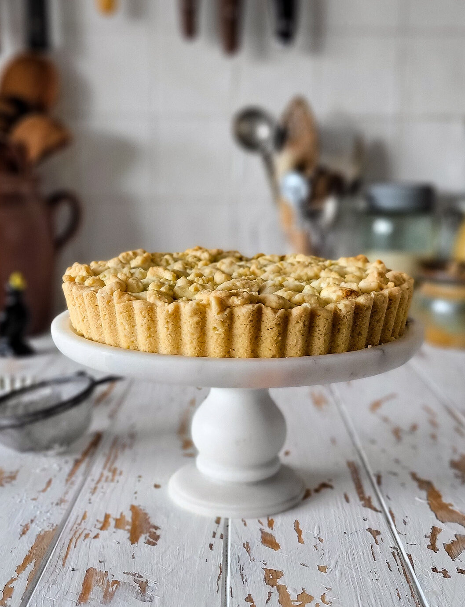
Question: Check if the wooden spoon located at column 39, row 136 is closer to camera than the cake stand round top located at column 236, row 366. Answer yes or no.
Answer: no

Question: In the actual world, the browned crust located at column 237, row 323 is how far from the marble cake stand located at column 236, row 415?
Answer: Around 10.7 cm, point to point.

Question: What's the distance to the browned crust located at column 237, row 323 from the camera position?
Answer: Roughly 67.2 cm from the viewpoint.

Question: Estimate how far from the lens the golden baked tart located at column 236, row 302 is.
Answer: Its depth is about 67.3 cm.

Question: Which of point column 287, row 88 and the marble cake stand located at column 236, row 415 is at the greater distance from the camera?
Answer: Point column 287, row 88 is more distant.

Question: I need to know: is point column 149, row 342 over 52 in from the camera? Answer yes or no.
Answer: no

